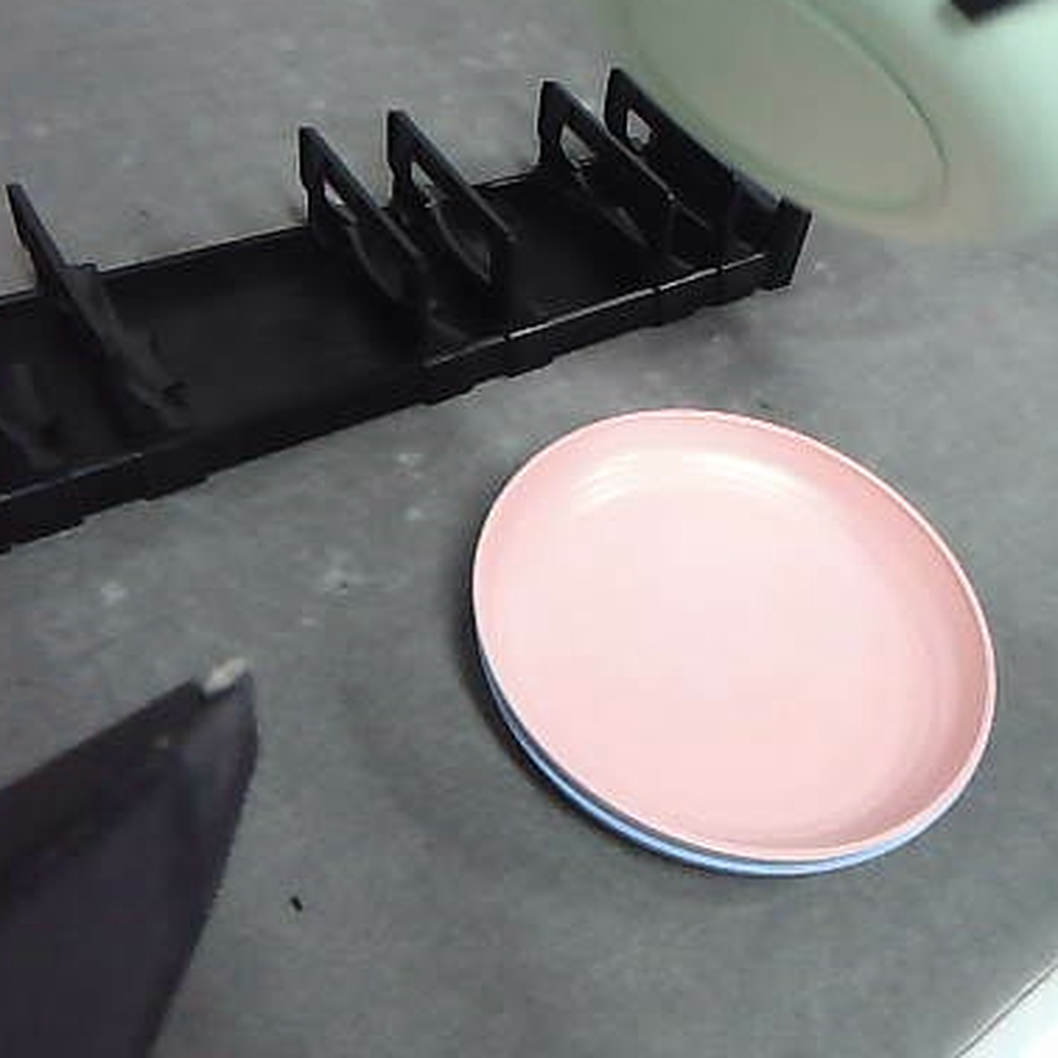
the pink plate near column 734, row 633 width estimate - 20.0 cm
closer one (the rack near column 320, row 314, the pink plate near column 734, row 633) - the pink plate
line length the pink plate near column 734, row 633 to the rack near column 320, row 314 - 24.1 cm
